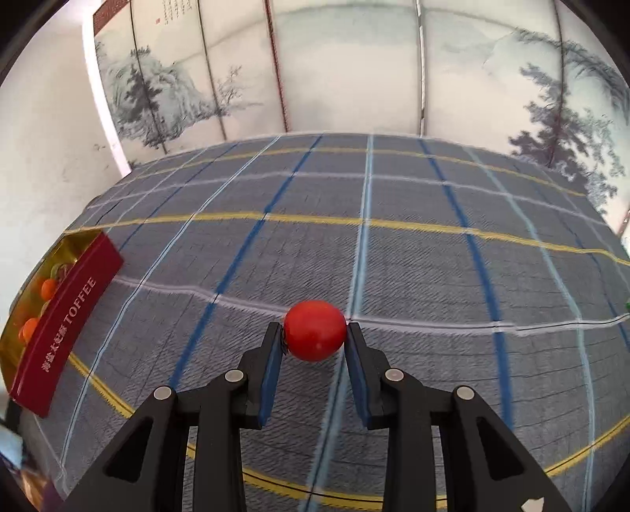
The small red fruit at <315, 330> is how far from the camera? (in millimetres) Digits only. 104
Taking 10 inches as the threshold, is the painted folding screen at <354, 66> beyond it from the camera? Yes
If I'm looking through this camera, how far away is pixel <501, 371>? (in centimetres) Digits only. 10.7
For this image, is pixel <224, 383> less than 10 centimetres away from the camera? Yes
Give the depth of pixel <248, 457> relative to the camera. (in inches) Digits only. 3.8
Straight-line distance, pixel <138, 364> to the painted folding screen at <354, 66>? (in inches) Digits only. 35.0
